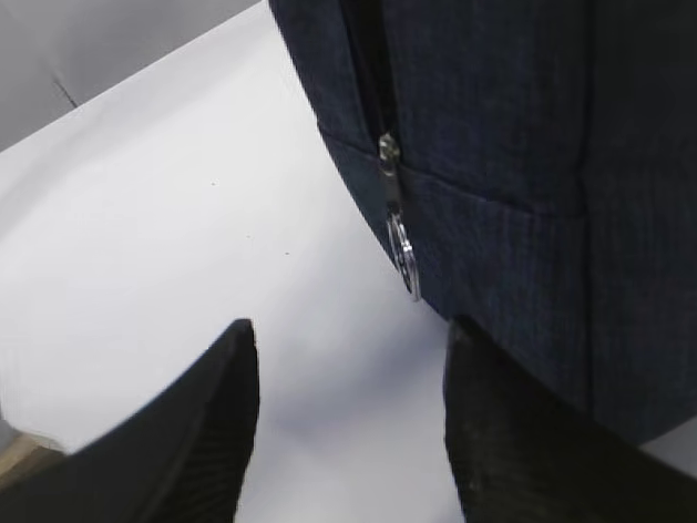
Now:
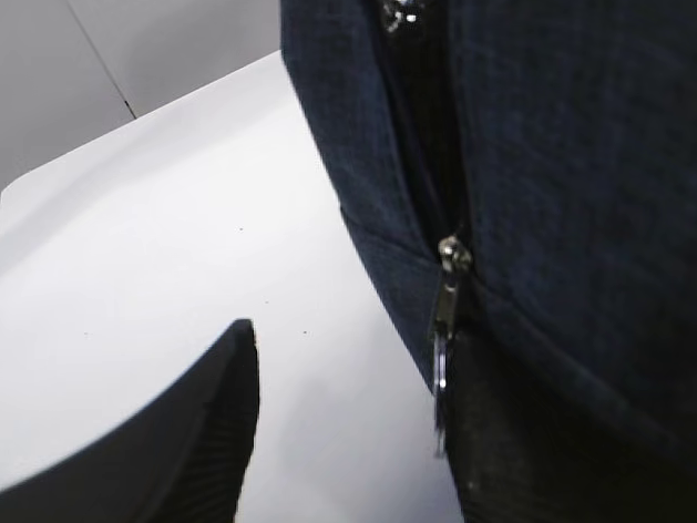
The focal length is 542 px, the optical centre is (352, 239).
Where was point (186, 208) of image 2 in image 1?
[156, 175]
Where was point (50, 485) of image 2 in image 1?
on the gripper
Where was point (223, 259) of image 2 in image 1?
[201, 211]
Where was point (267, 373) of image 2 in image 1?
[260, 288]
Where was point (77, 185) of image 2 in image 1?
[38, 170]
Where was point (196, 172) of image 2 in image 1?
[158, 143]
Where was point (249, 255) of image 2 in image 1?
[225, 204]
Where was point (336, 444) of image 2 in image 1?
[326, 325]
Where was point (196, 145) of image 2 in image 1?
[152, 120]
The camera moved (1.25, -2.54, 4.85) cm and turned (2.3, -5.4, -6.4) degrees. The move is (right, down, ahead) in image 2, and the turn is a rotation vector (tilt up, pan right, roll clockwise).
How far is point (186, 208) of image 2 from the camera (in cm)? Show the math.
Same point in image 1: (156, 175)
Lens distortion: small
Corrected for the turn = (156, 175) rotated by (-2.3, 5.4, 6.4) degrees = (219, 180)
Disparity in x = 219 - 186 = 33 px
Pixels from centre = 219 - 352 = -133 px
Depth = (focal length · move right - pixels from centre · move ahead) / disparity = (542 · 1.25 - (-133) · 4.85) / 33 = (677.5 - (-645.05)) / 33 = 1322.55 / 33 = 40.1 cm
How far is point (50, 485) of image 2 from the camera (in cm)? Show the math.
Same point in image 1: it moves with the camera, so can't triangulate
Depth ≈ 6.3 cm
